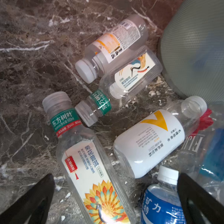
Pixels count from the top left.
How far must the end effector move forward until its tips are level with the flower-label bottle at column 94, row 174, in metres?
The flower-label bottle at column 94, row 174: 0.049m.

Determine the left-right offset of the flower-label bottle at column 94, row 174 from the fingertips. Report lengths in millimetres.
Estimate: 25mm to the left.

